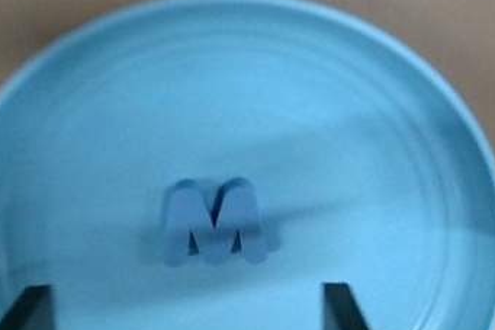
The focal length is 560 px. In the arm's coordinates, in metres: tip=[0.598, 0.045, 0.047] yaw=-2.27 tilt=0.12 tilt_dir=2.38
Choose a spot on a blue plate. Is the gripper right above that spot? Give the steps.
Blue plate: pixel (362, 159)
Spot straight below the gripper: (195, 234)
Gap right in the image ~ 0.060 m
Gap up in the image ~ 0.026 m
Image right, in the arm's axes = (cos(yaw), sin(yaw)) = (cos(-2.27), sin(-2.27)) = (-0.644, -0.765)
Image up, in the arm's axes = (-sin(yaw), cos(yaw)) = (0.765, -0.644)
Move = gap right * image right + gap up * image up = 0.060 * (-0.644, -0.765) + 0.026 * (0.765, -0.644) = (-0.019, -0.063) m
Goal = tip + move = (0.598, 0.045) + (-0.019, -0.063) = (0.579, -0.018) m
Distance to move = sqrt((-0.019)**2 + (-0.063)**2) = 0.066 m
Lined up (within 0.02 m)? 0.066 >= 0.02, so no
